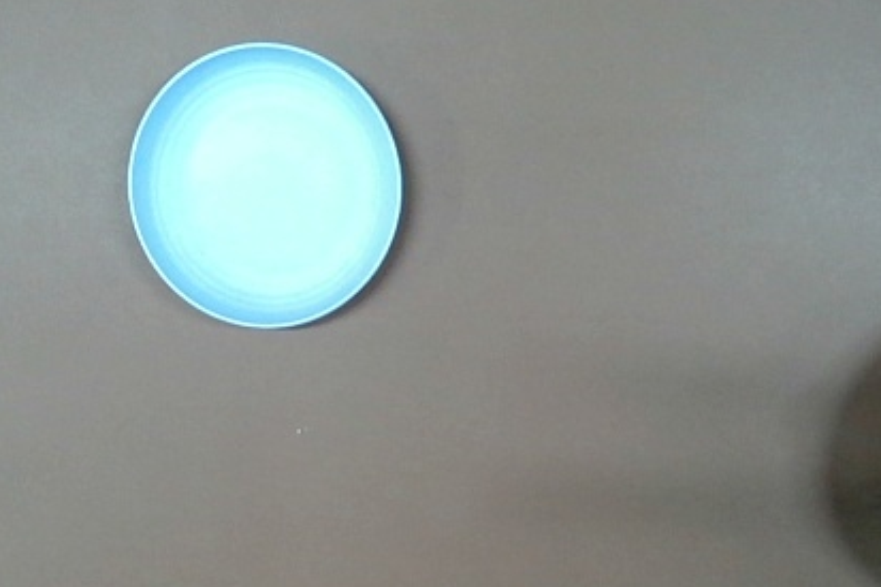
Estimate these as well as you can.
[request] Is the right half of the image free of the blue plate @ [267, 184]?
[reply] yes
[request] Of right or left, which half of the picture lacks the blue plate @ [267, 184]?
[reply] right
